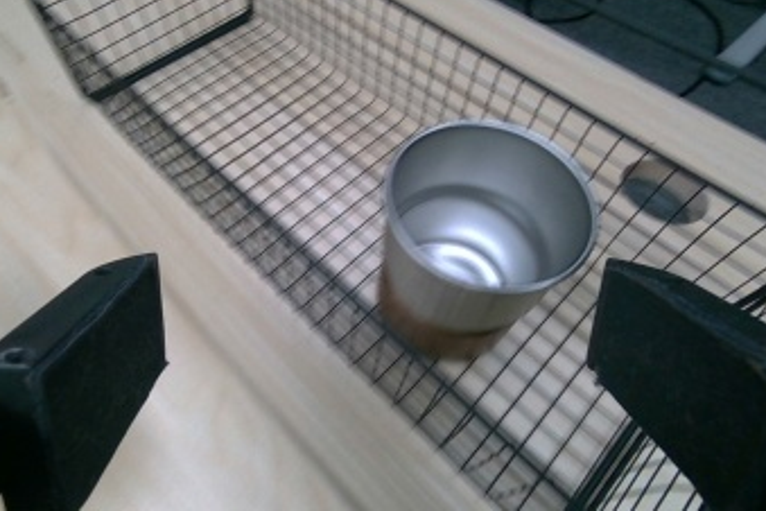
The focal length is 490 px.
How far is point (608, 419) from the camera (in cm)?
22.3
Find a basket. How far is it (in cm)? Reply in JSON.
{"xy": [265, 73], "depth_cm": 34.9}
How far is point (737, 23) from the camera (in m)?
1.467
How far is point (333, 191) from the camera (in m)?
0.293
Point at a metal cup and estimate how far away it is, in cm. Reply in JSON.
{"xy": [489, 200], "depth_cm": 22.6}
